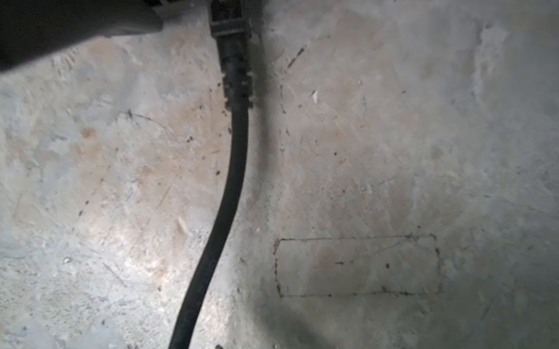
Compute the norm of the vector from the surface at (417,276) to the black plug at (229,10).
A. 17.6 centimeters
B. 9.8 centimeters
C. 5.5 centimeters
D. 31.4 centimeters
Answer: B
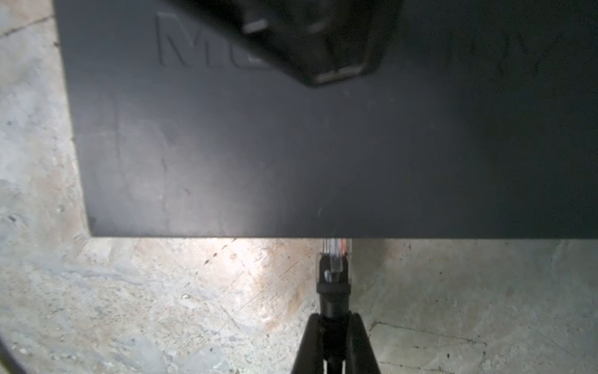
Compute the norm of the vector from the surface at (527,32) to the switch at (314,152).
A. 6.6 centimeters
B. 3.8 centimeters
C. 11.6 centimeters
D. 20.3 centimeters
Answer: A
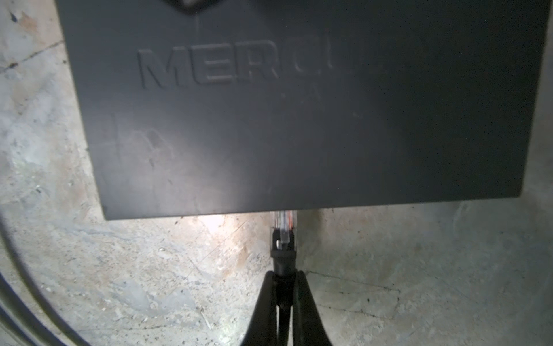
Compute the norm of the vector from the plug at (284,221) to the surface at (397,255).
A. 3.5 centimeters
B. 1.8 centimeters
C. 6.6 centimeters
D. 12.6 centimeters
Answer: C
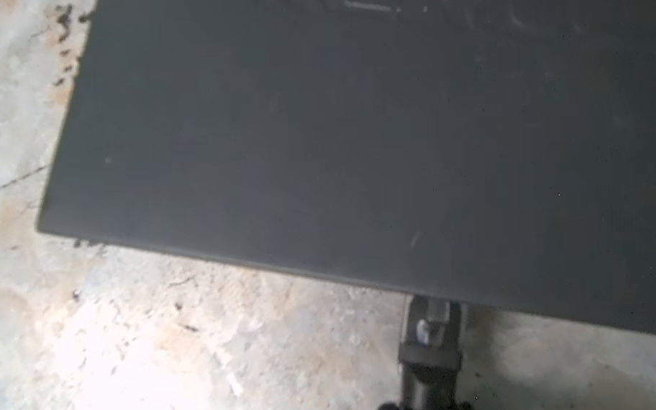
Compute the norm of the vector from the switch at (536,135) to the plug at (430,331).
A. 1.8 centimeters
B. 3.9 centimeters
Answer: B
